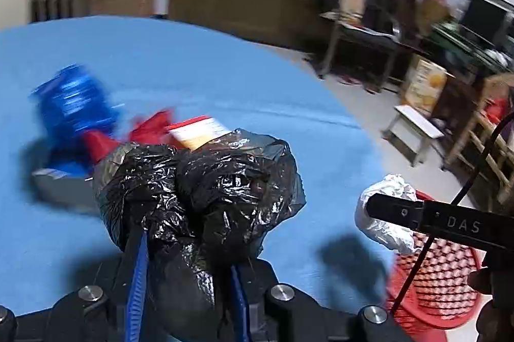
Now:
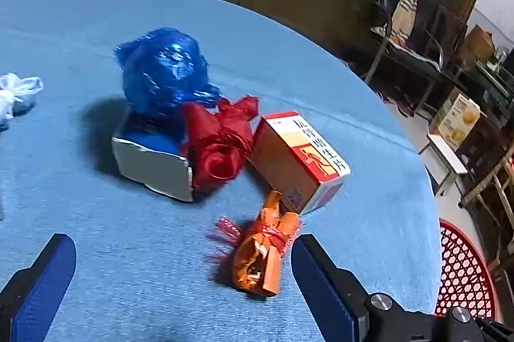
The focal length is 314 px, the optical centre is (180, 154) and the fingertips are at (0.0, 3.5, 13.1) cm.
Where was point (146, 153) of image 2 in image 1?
[61, 180]
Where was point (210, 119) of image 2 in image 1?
[106, 141]
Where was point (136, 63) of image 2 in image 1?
[42, 104]
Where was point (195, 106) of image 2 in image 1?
[93, 132]
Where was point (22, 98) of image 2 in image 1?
out of view
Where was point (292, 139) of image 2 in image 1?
[195, 143]
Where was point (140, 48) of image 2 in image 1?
[44, 91]
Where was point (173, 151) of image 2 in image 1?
[82, 174]
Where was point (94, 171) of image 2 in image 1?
[31, 201]
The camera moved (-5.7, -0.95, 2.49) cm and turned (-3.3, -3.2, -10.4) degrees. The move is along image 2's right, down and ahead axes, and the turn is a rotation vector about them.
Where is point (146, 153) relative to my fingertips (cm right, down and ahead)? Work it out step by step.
Match in image 1: (61, 180)
Lens distortion: too large to triangulate
Depth ≈ 22.0 cm
Right of the camera = (x − centre x) × depth / focal length = (146 − 180) × 22.0 / 314 = -2.4 cm
Down from the camera = (y − centre y) × depth / focal length = (153 − 154) × 22.0 / 314 = -0.1 cm
From the fingertips = (right, down, depth) − fingertips = (-2.4, -0.1, 22.0) − (0.0, 3.5, 13.1) = (-2.4, -3.6, 8.9) cm
Between the fingers? no
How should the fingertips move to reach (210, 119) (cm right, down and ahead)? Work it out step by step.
Match in image 1: (106, 141)
Lens distortion: small
Without the rotation = (106, 141) rotated by (3.3, 3.2, 10.4) degrees = (129, 112)
Parallax in x = 129 − 210 = -81 px
Pixels from centre = 129 − 180 = -51 px
Depth = (focal length × move right − pixels from centre × move ahead) / parallax = (314 × (-5.7) − (-51) × 2.49) / (-81) = (-1789.8 − (-126.99)) / (-81) = -1662.81 / (-81) = 20.5 cm
Right of the camera = (x − centre x) × depth / focal length = (210 − 180) × 20.5 / 314 = 2.0 cm
Down from the camera = (y − centre y) × depth / focal length = (119 − 154) × 20.5 / 314 = -2.3 cm
From the fingertips = (right, down, depth) − fingertips = (2.0, -2.3, 20.5) − (0.0, 3.5, 13.1) = (2.0, -5.8, 7.4) cm
Between the fingers? no
